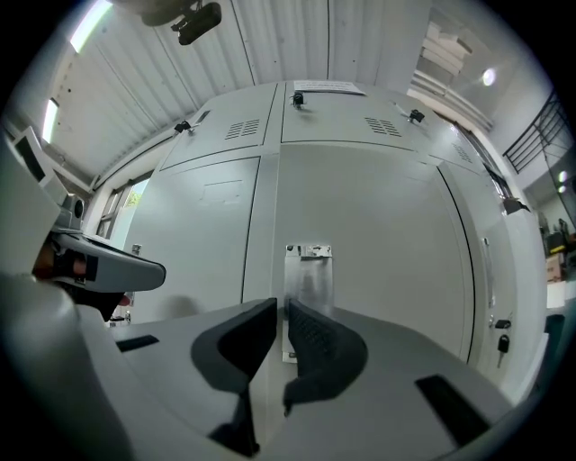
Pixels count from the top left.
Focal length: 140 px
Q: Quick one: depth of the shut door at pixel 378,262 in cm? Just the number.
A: 12.3
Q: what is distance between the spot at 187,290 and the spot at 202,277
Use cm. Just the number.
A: 2.7
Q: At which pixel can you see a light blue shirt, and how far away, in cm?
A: no light blue shirt in this image
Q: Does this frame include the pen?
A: nope
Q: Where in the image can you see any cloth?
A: not in frame
